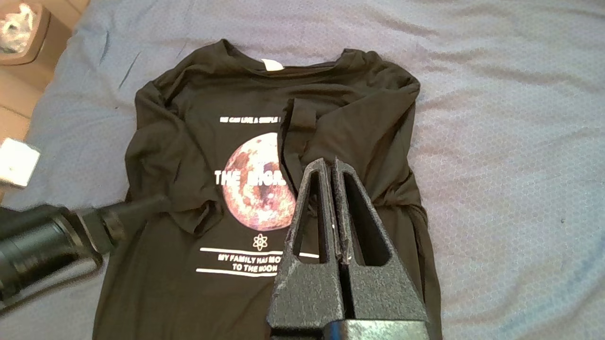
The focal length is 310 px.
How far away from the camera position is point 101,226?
286 mm

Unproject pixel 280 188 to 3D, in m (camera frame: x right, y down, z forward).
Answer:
(-0.031, 0.023, 0.410)

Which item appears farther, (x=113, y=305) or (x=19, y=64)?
(x=19, y=64)

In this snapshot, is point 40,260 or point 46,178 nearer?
point 40,260

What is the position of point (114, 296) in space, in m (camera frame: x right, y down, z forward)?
(-0.249, 0.165, 0.396)

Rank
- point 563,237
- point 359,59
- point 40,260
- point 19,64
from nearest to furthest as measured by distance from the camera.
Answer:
point 40,260 < point 563,237 < point 359,59 < point 19,64

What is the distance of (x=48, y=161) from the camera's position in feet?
1.535

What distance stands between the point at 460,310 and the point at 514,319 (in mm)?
59

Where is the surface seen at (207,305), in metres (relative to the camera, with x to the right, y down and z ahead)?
(-0.122, 0.169, 0.381)

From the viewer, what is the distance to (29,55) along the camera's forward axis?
0.922 meters

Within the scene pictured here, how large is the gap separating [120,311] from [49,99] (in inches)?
14.82

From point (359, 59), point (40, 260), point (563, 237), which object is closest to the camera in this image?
point (40, 260)

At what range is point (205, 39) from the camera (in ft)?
1.669

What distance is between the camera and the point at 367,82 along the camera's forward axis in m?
0.444

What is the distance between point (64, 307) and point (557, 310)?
619mm

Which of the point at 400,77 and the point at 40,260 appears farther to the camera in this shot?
the point at 400,77

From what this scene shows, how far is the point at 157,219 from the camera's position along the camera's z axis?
1.377ft

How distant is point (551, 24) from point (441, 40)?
0.510 ft

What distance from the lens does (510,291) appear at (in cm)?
35.1

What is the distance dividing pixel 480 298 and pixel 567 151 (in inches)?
8.83

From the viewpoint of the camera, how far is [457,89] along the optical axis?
43.2 cm

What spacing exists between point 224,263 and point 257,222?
0.067 m

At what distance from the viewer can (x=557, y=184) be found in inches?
15.01
